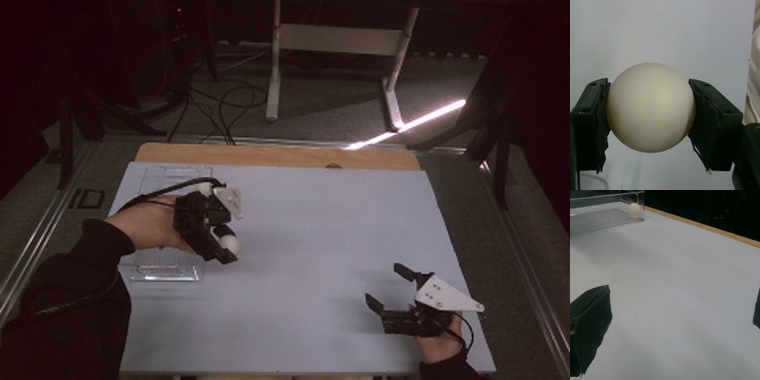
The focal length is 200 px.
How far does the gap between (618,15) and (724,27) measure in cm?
14.8

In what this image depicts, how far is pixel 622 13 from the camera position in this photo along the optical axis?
0.266m

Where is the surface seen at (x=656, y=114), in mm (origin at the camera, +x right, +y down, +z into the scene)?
(-3, 7, 72)

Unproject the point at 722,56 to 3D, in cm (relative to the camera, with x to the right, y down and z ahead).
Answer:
(7.7, -5.3, 29.4)

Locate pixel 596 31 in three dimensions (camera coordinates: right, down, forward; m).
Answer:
(-0.090, -0.085, 0.257)

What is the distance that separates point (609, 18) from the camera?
0.261 metres

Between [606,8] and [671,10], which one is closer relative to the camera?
[606,8]

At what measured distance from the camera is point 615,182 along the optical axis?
0.253m

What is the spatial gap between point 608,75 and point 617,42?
4.6cm

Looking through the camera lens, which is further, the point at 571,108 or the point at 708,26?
the point at 708,26

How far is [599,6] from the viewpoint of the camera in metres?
0.259

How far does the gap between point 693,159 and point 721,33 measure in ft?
0.575

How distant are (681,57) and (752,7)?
0.417 feet

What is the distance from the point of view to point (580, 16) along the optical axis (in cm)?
25.3

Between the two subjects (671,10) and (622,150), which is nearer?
(622,150)

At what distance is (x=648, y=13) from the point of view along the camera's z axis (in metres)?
0.273

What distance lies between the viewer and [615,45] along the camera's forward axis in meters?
0.261

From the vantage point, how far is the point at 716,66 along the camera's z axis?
0.955 feet

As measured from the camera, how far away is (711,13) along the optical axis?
29.4 cm

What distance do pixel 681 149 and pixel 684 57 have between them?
12.2cm

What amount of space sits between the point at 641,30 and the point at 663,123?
0.222 m
